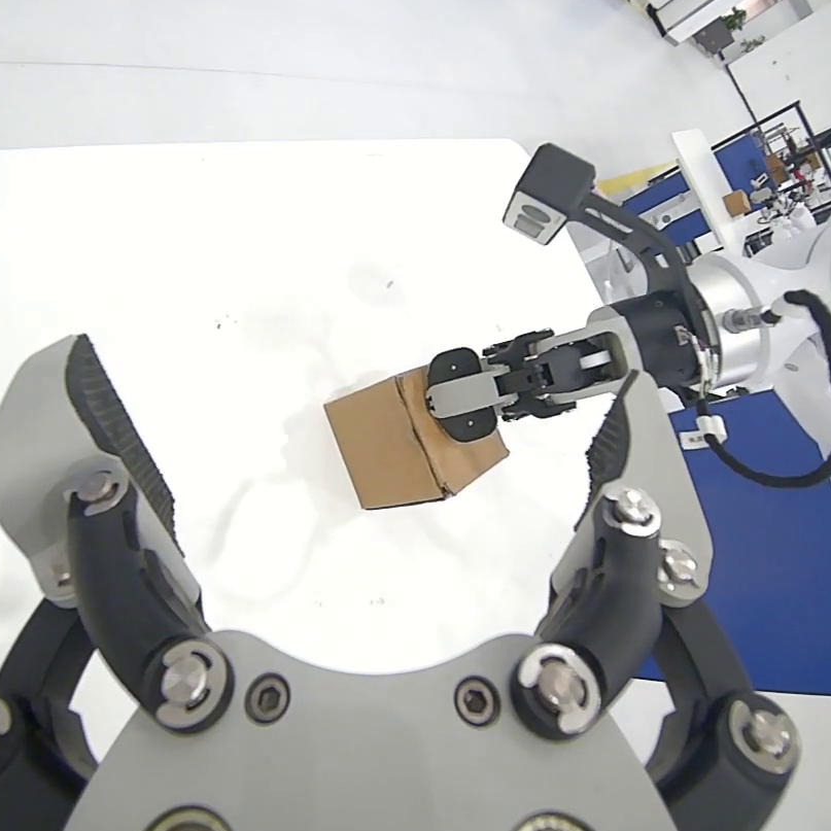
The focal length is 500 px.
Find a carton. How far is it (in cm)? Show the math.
Pixel: (393, 449)
Opposite edges: (394, 375), (442, 499)
Size in pixels = sqrt((442 - 394)^2 + (499 - 375)^2) = 133 px
Actual size: about 8.2 cm
Depth = focal length * actual size / size in pixels = 500 * 8.2 / 133 = 30.8 cm
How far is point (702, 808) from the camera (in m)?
0.054
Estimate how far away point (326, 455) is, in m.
0.350
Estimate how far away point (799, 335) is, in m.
0.252
